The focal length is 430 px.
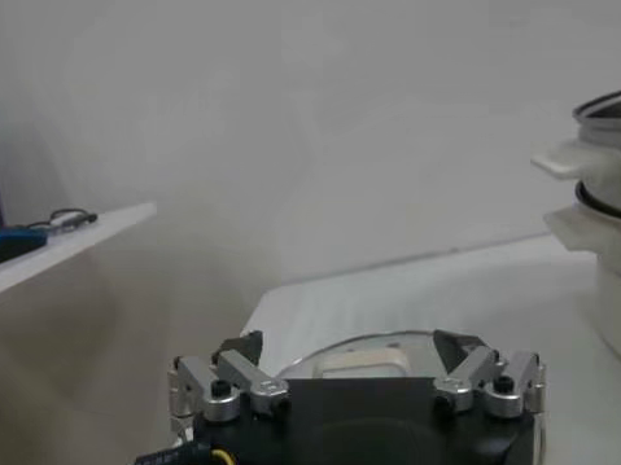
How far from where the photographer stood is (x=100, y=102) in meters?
0.742

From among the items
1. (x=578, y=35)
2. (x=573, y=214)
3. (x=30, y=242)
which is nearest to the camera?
(x=573, y=214)

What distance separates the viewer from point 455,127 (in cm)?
65.3

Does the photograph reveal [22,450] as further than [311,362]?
Yes

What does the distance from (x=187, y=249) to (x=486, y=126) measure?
0.555 meters

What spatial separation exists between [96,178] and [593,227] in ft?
2.524

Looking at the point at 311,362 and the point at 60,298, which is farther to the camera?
the point at 60,298

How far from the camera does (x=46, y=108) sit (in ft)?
2.502

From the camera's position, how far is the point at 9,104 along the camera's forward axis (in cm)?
77.2

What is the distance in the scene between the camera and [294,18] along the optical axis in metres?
0.648

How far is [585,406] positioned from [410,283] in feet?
1.053

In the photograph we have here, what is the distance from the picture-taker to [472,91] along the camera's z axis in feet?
2.077

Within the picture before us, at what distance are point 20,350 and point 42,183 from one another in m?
0.395

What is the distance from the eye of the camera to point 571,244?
0.328 metres

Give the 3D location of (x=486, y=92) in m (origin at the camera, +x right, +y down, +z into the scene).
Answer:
(0.265, -0.210, 0.630)

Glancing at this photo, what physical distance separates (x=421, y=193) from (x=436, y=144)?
0.081 m

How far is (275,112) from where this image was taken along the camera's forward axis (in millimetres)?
695

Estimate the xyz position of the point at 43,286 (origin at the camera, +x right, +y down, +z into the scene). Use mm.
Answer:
(-542, 111, 879)

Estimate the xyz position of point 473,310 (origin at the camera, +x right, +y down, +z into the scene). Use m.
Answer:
(0.202, 0.096, 0.516)

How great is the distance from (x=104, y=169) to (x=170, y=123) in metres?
0.157

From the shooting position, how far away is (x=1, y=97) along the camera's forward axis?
2.531 feet

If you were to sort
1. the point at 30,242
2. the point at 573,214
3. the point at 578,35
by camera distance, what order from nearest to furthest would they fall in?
1. the point at 573,214
2. the point at 30,242
3. the point at 578,35

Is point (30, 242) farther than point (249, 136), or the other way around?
point (249, 136)
